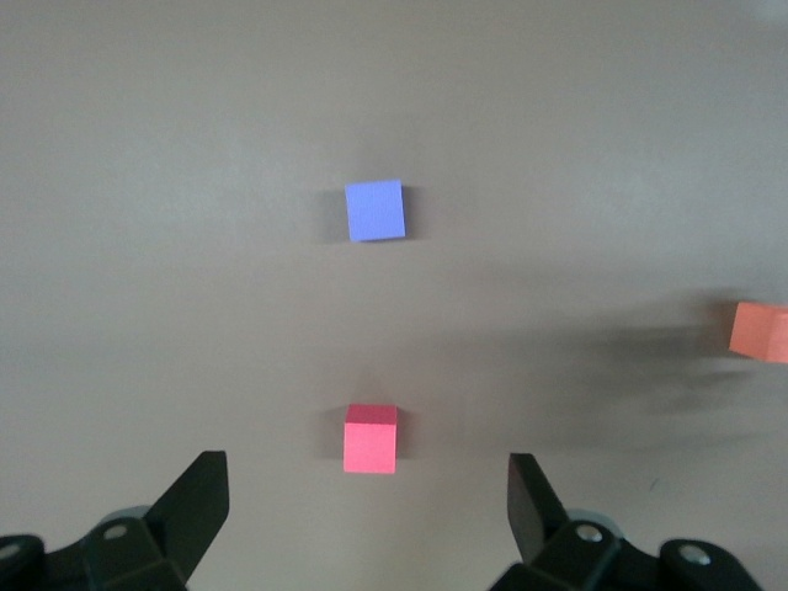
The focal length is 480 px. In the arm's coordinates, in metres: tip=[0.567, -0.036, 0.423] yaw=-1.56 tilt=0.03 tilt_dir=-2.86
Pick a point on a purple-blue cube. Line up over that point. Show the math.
Purple-blue cube: pixel (376, 216)
Spot straight below the gripper: (387, 310)
Error right in the image ~ -0.009 m
Error up in the image ~ 0.111 m
Image right, in the arm's axes = (cos(yaw), sin(yaw)) = (cos(-1.56), sin(-1.56)) = (0.011, -1.000)
Image up, in the arm's axes = (-sin(yaw), cos(yaw)) = (1.000, 0.011)
Move = error right * image right + error up * image up = -0.009 * (0.011, -1.000) + 0.111 * (1.000, 0.011) = (0.111, 0.010) m
Goal = tip + move = (0.567, -0.036) + (0.111, 0.010) = (0.678, -0.026) m
Distance to move = sqrt(0.111**2 + 0.010**2) = 0.111 m
Lined up already (within 0.02 m)? 0.111 >= 0.02, so no
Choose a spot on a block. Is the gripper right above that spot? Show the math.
Block: pixel (371, 424)
Spot straight below the gripper: (387, 310)
Error right in the image ~ -0.020 m
Error up in the image ~ -0.126 m
Image right, in the arm's axes = (cos(yaw), sin(yaw)) = (cos(-1.56), sin(-1.56)) = (0.011, -1.000)
Image up, in the arm's axes = (-sin(yaw), cos(yaw)) = (1.000, 0.011)
Move = error right * image right + error up * image up = -0.020 * (0.011, -1.000) + (-0.126) * (1.000, 0.011) = (-0.126, 0.019) m
Goal = tip + move = (0.567, -0.036) + (-0.126, 0.019) = (0.441, -0.017) m
Distance to move = sqrt((-0.126)**2 + 0.019**2) = 0.127 m
Lined up (within 0.02 m)? 0.127 >= 0.02, so no
